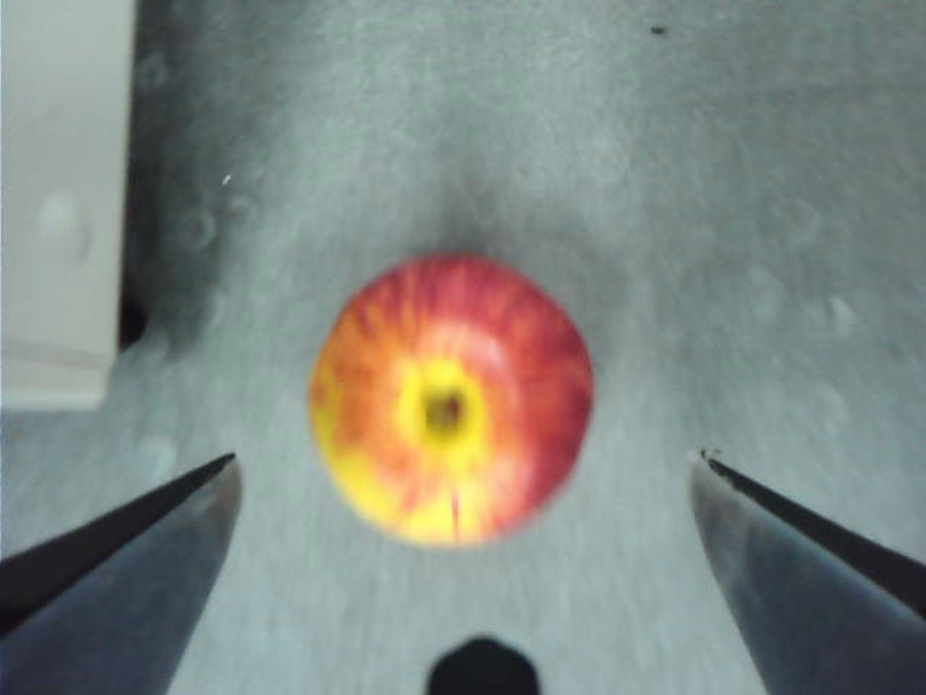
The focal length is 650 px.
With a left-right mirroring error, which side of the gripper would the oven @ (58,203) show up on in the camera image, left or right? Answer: right
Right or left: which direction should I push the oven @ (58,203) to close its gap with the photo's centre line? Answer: right
